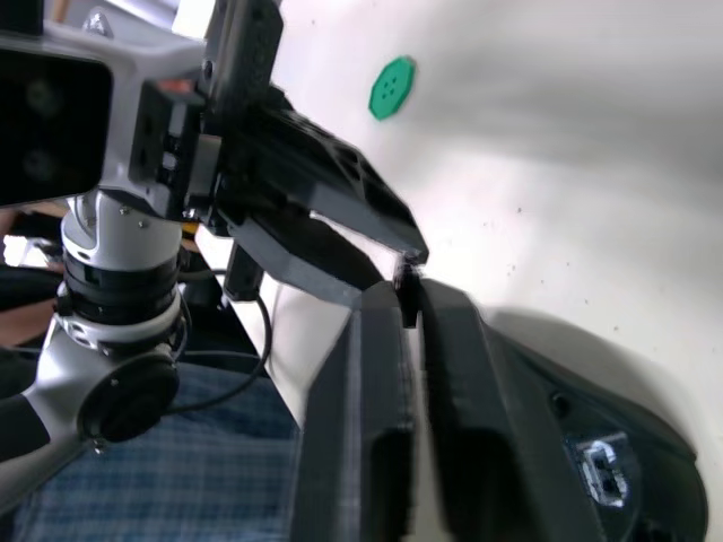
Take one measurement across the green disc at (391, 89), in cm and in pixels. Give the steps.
Physical size ≈ 4.7 cm
Edges: (375, 118), (409, 57)
Size in the image = sqrt((409 - 375)^2 + (118 - 57)^2) = 70 px
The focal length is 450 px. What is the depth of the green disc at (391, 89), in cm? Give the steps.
Depth = focal length * physical size / size in the image = 450 * 4.7 / 70 = 30.2 cm
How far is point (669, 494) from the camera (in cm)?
12.4
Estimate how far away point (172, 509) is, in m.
0.611
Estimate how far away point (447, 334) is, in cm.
7.3
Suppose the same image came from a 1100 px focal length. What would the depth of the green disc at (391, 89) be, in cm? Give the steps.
Depth = focal length * physical size / size in the image = 1100 * 4.7 / 70 = 73.9 cm
